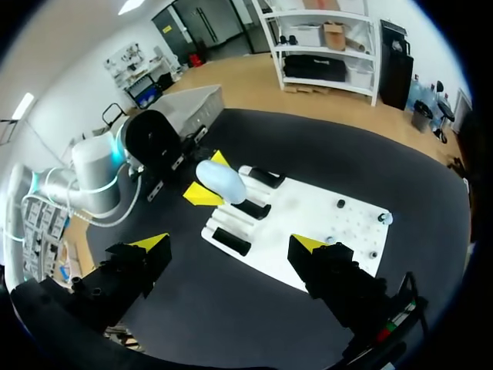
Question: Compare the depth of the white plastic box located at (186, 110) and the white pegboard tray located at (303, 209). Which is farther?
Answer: The white plastic box.

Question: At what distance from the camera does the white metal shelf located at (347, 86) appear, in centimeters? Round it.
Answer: 122 centimeters.

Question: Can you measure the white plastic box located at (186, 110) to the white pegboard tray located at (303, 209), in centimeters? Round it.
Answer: 54 centimeters.

